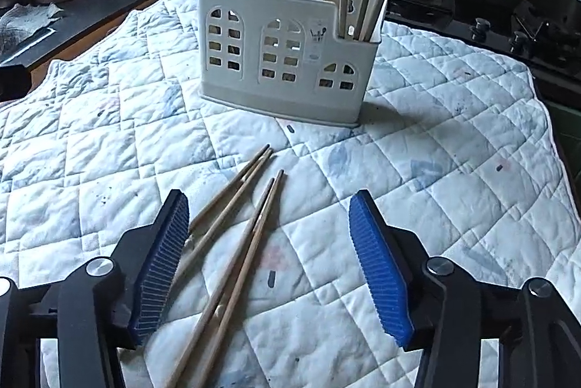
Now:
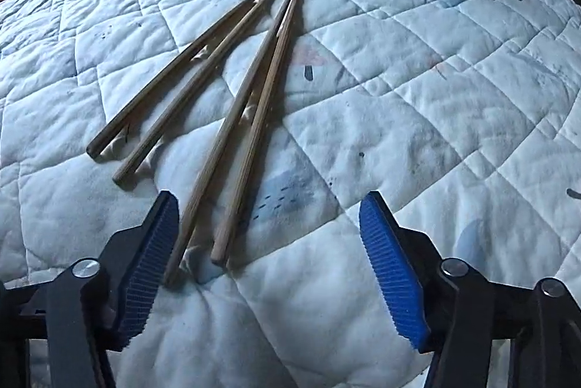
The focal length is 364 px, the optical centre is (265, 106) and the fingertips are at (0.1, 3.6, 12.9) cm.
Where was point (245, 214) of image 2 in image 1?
out of view
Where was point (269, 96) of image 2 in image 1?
[236, 303]
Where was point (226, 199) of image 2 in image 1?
[195, 383]
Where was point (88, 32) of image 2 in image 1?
[91, 187]
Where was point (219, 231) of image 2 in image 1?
out of view
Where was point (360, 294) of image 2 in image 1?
out of view
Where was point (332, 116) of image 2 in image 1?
[282, 324]
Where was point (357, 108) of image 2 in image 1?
[303, 319]
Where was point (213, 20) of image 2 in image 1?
[200, 206]
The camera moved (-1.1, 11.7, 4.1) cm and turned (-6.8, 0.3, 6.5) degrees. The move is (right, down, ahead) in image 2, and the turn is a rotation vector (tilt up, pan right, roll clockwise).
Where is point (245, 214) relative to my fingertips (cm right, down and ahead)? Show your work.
In image 1: out of view, so can't triangulate
Depth ≈ 15.2 cm
Right of the camera = (x − centre x) × depth / focal length = (245 − 265) × 15.2 / 364 = -0.8 cm
Down from the camera = (y − centre y) × depth / focal length = (214 − 106) × 15.2 / 364 = 4.5 cm
Offset = (right, down, depth) − fingertips = (-0.8, 4.5, 15.2) − (0.1, 3.6, 12.9) = (-0.9, 0.9, 2.3) cm
Between the fingers? no
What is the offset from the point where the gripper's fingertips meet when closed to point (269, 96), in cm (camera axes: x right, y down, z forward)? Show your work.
In image 1: (236, 303)
Lens distortion: too large to triangulate
Depth ≈ 20.1 cm
Right of the camera = (x − centre x) × depth / focal length = (269 − 265) × 20.1 / 364 = 0.2 cm
Down from the camera = (y − centre y) × depth / focal length = (96 − 106) × 20.1 / 364 = -0.6 cm
Offset = (right, down, depth) − fingertips = (0.2, -0.6, 20.1) − (0.1, 3.6, 12.9) = (0.1, -4.2, 7.2) cm
Between the fingers? no
